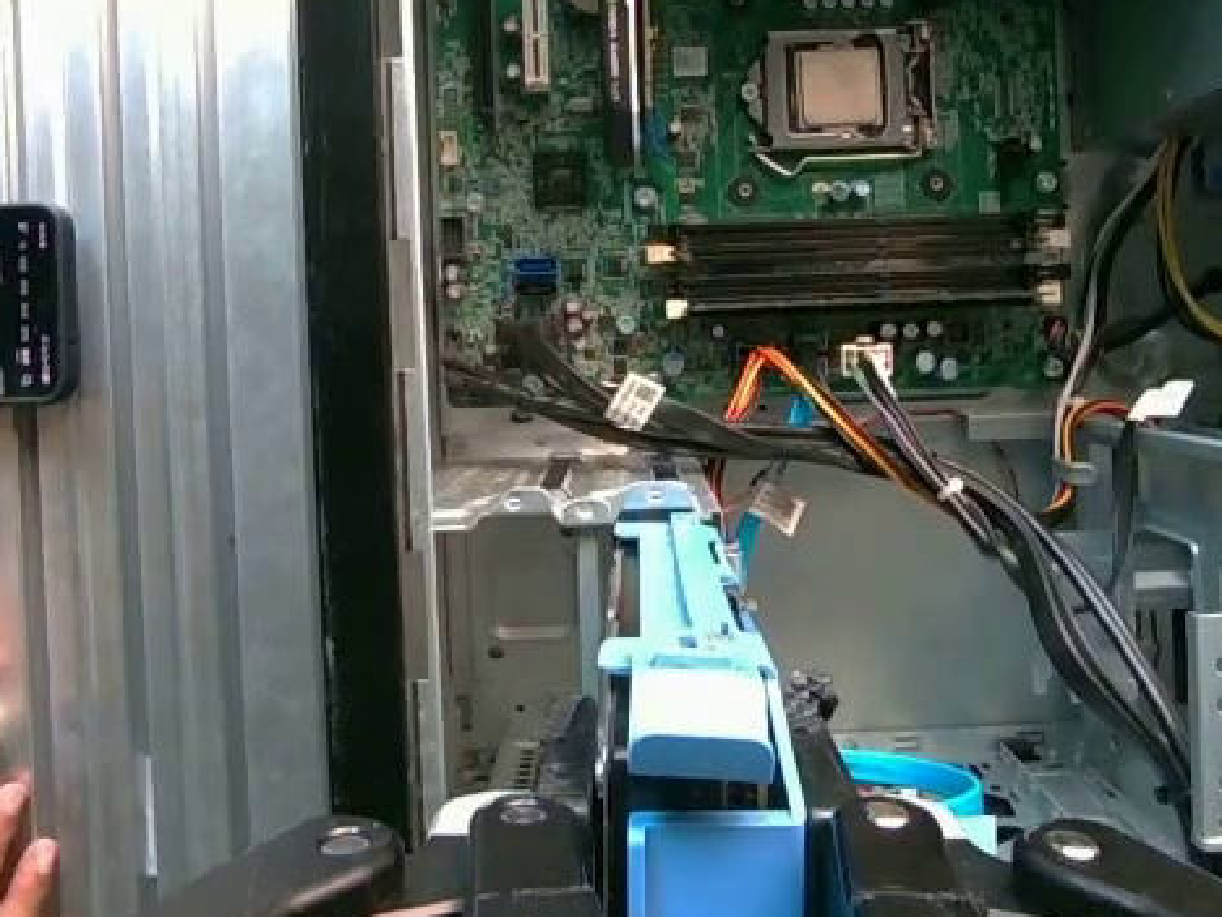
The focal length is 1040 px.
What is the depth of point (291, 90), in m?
0.41
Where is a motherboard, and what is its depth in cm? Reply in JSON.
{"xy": [742, 69], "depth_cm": 40.1}
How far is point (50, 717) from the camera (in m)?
0.42
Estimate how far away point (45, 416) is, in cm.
41.7
